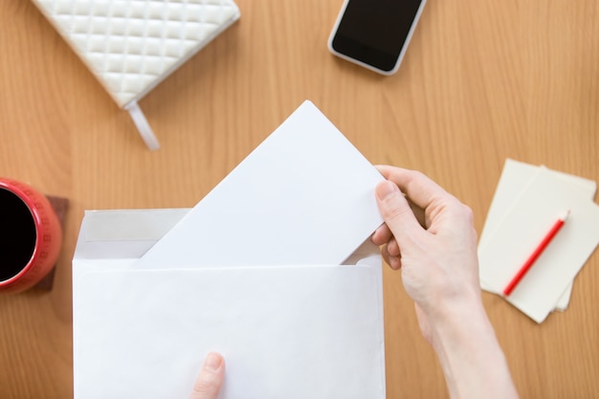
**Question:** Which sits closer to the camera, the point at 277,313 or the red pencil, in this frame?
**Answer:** point at 277,313

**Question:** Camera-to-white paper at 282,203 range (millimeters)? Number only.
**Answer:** 564

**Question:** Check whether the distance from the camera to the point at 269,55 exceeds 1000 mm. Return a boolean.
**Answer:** false

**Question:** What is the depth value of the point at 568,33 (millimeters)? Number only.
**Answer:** 669

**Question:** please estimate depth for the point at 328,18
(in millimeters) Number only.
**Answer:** 656

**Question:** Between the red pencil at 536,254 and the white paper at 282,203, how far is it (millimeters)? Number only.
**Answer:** 237

